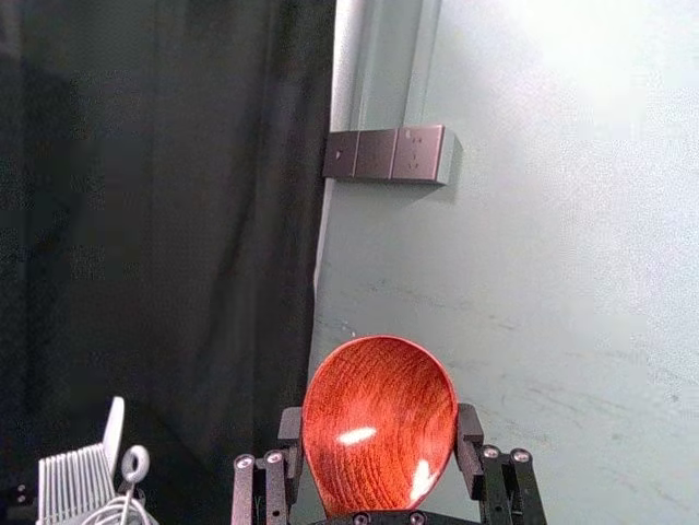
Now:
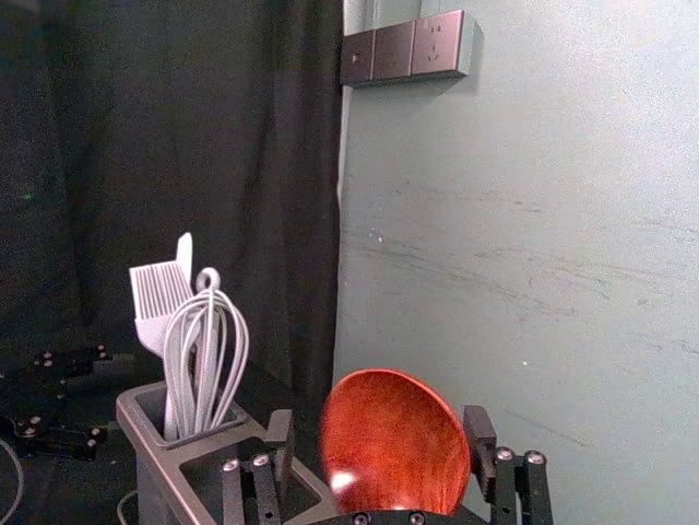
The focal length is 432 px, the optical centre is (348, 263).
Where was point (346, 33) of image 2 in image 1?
[332, 129]
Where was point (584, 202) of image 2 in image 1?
[558, 326]
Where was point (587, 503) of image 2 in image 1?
out of view
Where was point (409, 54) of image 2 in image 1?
[390, 159]
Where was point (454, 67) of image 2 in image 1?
[434, 177]
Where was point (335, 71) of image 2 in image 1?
[319, 164]
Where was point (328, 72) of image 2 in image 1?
[311, 165]
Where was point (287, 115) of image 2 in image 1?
[268, 203]
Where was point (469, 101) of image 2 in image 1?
[446, 209]
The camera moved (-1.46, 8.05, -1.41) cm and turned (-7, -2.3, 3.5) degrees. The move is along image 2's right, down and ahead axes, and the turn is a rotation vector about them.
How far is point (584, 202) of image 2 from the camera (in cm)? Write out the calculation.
In image 1: (558, 326)
Lens distortion: small
Corrected for the turn = (558, 326) rotated by (7, 2.3, -3.5) degrees = (580, 260)
Disparity in y = 260 − 202 = 58 px
Pixels from centre = 260 − 263 = -3 px
Depth = (focal length × move down − pixels from centre × move ahead) / disparity = (432 × 8.05 − (-3) × (-1.41)) / 58 = (3477.6 − 4.23) / 58 = 3473.37 / 58 = 59.9 cm
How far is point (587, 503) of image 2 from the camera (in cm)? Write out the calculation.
In image 1: out of view, so can't triangulate
Depth by eye ≈ 63.2 cm
